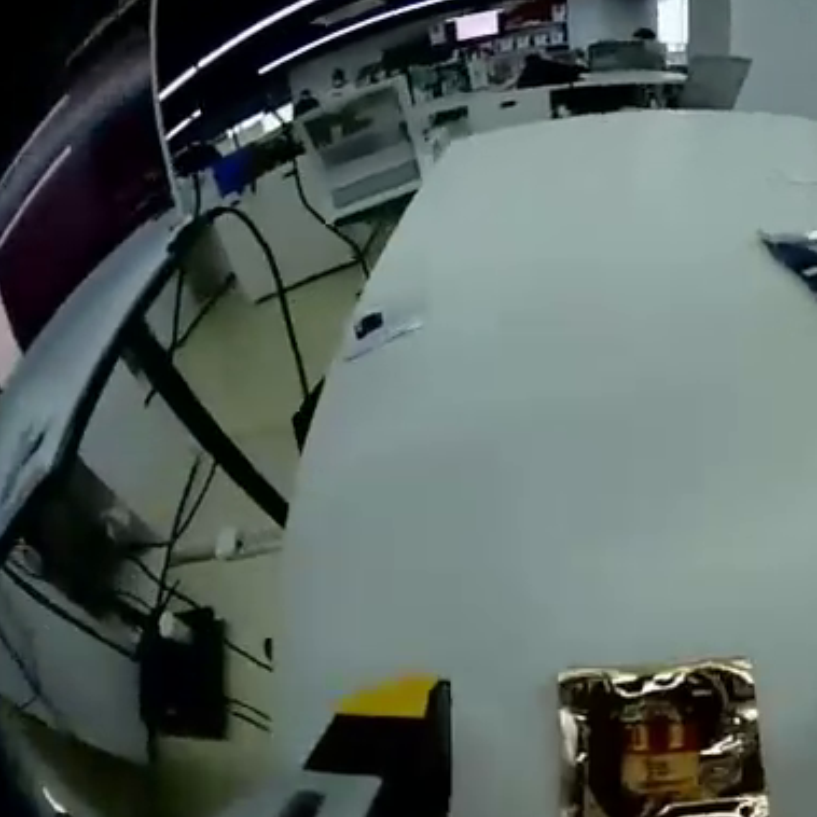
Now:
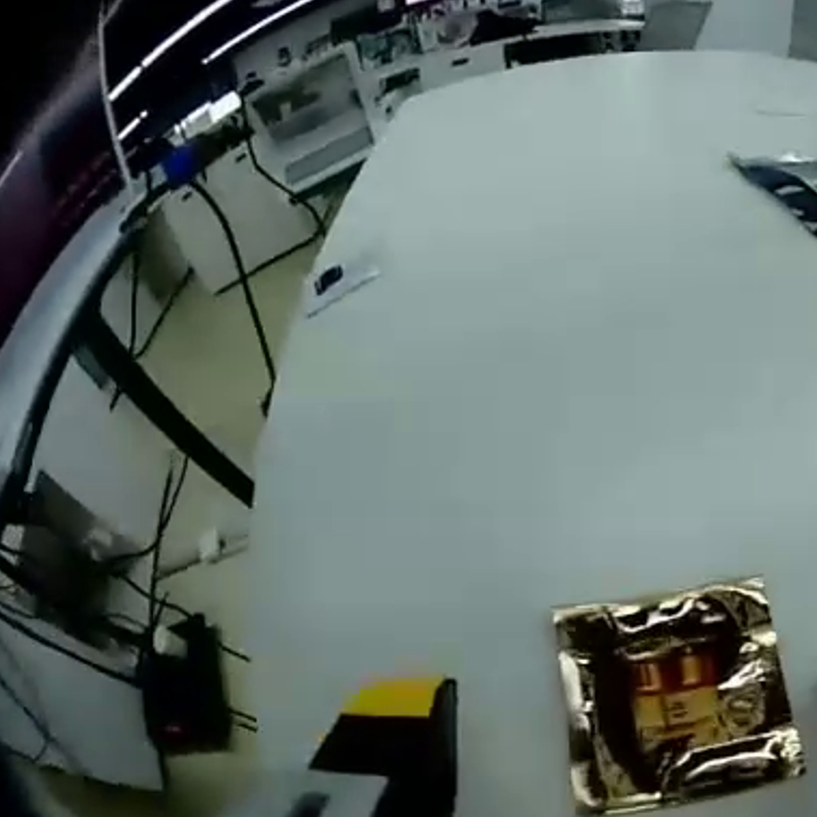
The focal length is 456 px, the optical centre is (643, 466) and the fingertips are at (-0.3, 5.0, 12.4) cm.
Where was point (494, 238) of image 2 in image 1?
[532, 302]
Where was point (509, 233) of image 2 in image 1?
[547, 299]
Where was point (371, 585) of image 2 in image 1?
[391, 626]
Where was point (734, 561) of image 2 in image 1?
[725, 638]
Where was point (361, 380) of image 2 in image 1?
[396, 431]
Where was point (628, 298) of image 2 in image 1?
[652, 376]
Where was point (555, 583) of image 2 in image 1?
[560, 645]
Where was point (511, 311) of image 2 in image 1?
[544, 379]
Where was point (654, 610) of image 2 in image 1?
[649, 680]
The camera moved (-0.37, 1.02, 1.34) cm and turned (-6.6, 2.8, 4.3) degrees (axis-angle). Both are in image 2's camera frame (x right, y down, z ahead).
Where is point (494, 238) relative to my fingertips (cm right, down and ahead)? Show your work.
In image 1: (532, 302)
Lens distortion: too large to triangulate
Estimated depth ≈ 23.6 cm
Right of the camera ≈ -8.8 cm
Down from the camera ≈ -13.5 cm
From the fingertips = (right, down, depth) - fingertips = (-8.8, -13.5, 23.6) - (-0.3, 5.0, 12.4) = (-8.5, -18.5, 11.2) cm
Between the fingers? no
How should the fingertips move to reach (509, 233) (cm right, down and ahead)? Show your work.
In image 1: (547, 299)
Lens distortion: too large to triangulate
Estimated depth ≈ 23.8 cm
Right of the camera ≈ -8.0 cm
Down from the camera ≈ -13.8 cm
From the fingertips = (right, down, depth) - fingertips = (-8.0, -13.8, 23.8) - (-0.3, 5.0, 12.4) = (-7.7, -18.8, 11.4) cm
Between the fingers? no
